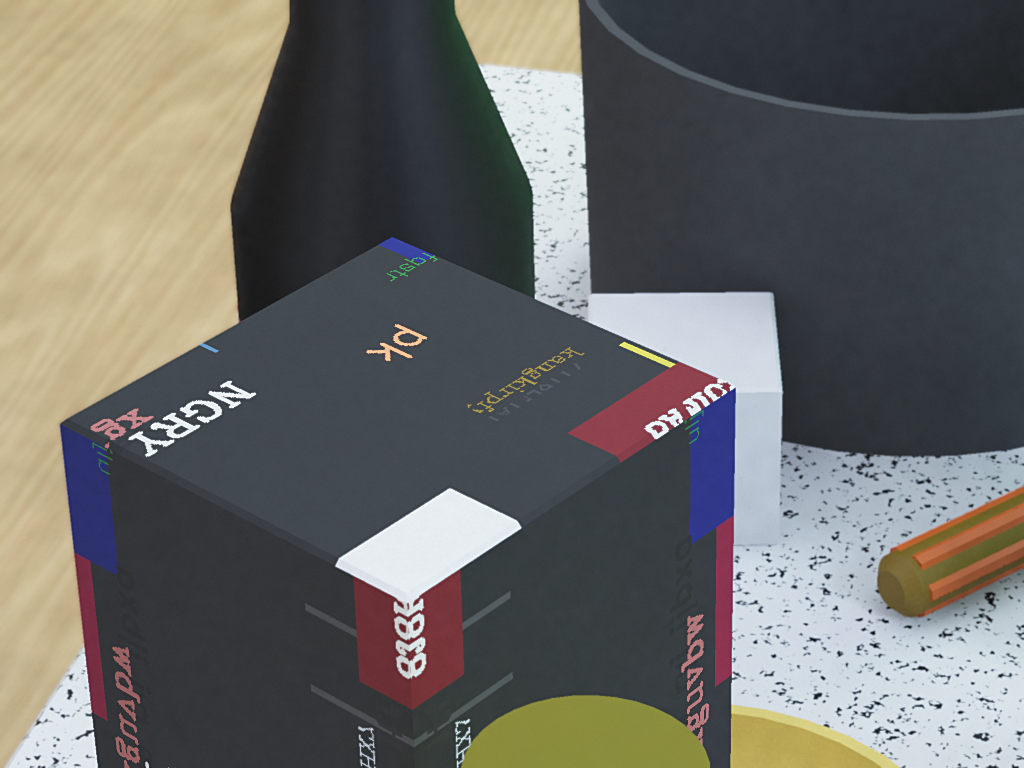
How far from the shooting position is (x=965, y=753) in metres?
0.738

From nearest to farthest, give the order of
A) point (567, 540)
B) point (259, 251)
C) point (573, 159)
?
point (567, 540) → point (259, 251) → point (573, 159)

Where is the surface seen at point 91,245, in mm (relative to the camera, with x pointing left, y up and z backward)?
(277, 91, -2234)

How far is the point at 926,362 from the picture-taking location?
82.2cm

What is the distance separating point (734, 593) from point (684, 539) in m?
0.308

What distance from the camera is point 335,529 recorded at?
1.484 ft

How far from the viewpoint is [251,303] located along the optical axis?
665mm

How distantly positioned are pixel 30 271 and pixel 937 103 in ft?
4.316

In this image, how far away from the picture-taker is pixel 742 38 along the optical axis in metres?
0.946

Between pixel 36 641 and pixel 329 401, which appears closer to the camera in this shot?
pixel 329 401

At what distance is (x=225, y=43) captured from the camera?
97.74 inches

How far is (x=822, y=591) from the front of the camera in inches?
31.12

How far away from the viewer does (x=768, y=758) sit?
2.308 ft

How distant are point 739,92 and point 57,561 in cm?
118.2

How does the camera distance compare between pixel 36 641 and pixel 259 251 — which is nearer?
pixel 259 251

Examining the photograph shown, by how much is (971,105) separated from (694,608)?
1.615ft

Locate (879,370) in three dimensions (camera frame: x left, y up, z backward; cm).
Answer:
(-8.9, 0.3, -82.5)

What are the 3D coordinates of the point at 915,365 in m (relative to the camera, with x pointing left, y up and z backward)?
(-0.098, 0.004, -0.823)

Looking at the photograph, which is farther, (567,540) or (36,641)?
(36,641)

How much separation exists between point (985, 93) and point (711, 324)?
0.187 m

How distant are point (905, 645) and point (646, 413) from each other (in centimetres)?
31.0

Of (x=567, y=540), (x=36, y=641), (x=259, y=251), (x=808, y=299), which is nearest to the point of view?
(x=567, y=540)

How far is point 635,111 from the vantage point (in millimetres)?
829
